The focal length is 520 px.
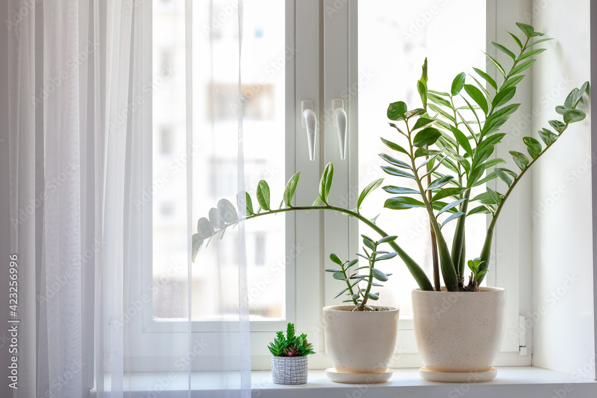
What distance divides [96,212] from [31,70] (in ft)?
1.06

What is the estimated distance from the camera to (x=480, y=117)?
1.37 m

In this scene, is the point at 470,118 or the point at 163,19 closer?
the point at 163,19

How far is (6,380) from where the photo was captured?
1.05 m

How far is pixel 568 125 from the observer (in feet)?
4.17

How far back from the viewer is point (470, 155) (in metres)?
1.18

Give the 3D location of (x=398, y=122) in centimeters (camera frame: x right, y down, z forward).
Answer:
(26, -20, 135)

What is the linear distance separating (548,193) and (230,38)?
0.89m

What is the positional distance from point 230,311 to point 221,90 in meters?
0.45

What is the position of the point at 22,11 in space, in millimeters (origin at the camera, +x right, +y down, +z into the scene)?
(-563, -384, 1057)

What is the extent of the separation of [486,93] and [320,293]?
63 centimetres

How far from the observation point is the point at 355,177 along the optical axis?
1.34 m

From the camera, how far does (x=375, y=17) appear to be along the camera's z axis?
4.47 feet

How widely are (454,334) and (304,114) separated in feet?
2.06

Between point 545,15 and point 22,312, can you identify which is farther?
point 545,15

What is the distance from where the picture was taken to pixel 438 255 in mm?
1325

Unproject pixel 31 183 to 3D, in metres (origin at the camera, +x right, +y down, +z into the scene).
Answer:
(-0.54, -0.03, 1.06)

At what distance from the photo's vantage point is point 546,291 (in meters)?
1.33

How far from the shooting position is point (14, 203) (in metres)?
1.05

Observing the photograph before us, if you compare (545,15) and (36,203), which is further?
(545,15)

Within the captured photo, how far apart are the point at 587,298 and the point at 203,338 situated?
88 cm
